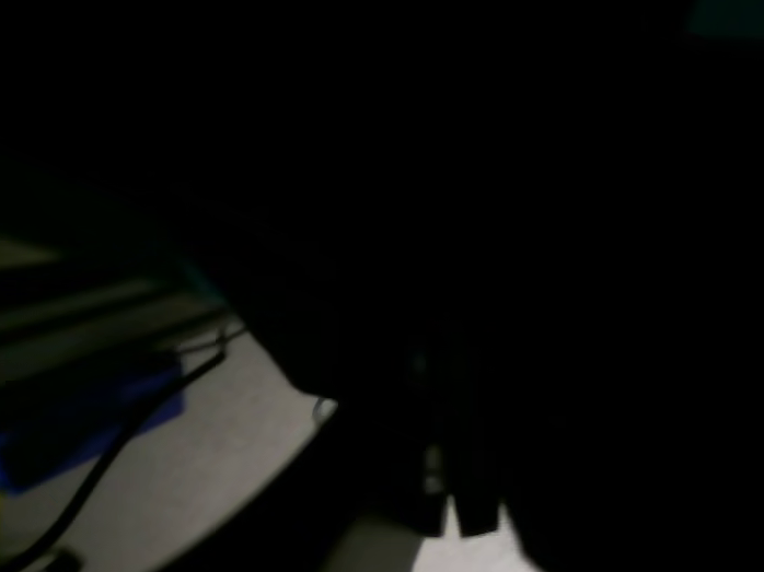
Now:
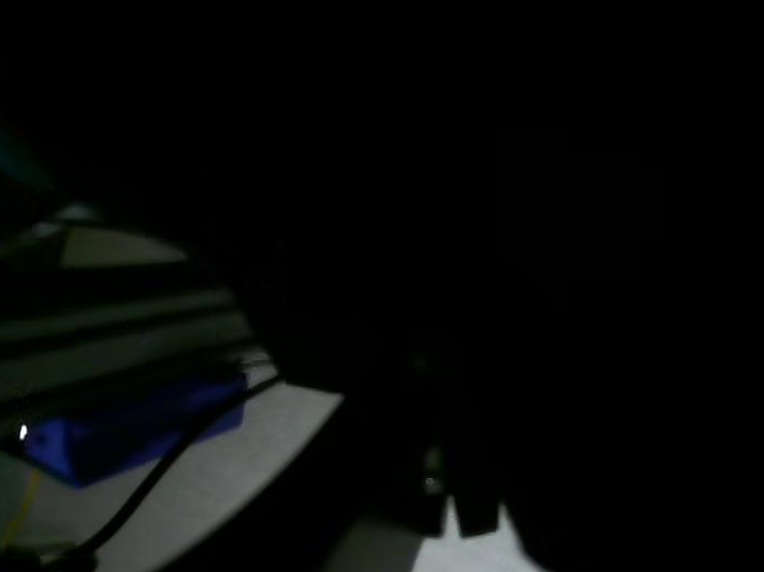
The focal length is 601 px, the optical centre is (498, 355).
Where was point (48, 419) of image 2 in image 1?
out of view
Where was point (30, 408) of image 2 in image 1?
out of view
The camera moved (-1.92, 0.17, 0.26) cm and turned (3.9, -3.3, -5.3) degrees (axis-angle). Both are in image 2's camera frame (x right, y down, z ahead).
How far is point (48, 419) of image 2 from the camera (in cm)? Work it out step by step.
In image 1: out of view, so can't triangulate
Depth by eye ≈ 30.5 cm
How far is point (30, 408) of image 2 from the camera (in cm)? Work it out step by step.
In image 1: out of view, so can't triangulate
Depth by eye ≈ 28.7 cm
